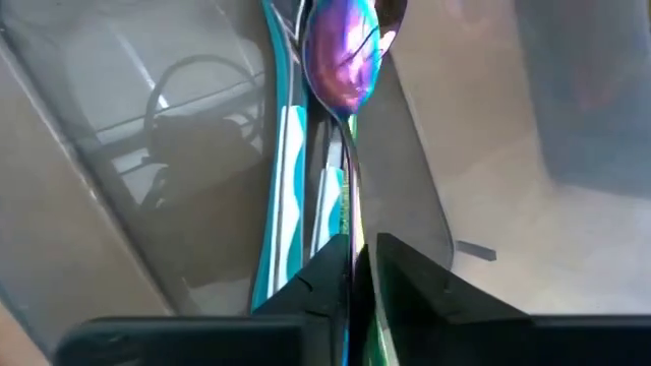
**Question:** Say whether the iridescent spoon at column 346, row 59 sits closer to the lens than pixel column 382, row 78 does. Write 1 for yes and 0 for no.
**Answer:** 1

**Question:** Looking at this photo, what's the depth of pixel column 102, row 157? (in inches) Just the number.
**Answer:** 4.0

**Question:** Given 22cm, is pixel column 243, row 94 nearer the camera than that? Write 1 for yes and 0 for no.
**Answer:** 1

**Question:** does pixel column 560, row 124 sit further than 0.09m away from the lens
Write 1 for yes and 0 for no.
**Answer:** 1

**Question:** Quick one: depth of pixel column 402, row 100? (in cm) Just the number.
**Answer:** 14.3

